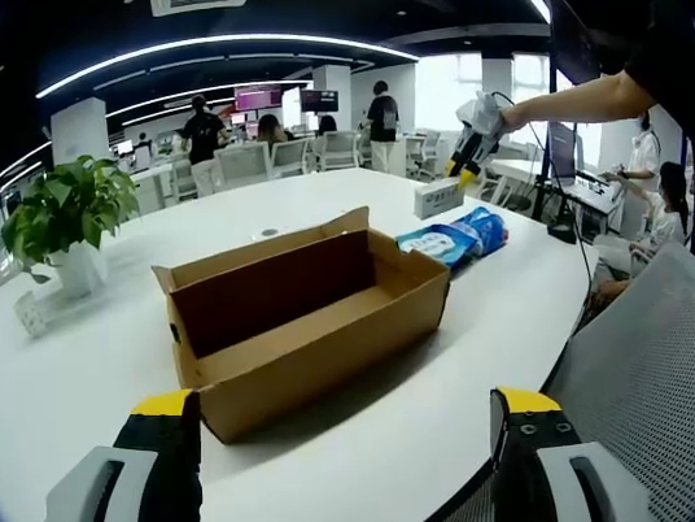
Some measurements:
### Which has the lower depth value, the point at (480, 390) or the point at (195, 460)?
point at (195, 460)

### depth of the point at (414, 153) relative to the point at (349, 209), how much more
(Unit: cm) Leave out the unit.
367.4

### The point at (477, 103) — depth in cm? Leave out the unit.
39.2

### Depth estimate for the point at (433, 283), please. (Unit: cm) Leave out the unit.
27.7

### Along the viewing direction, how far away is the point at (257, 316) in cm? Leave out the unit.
33.1

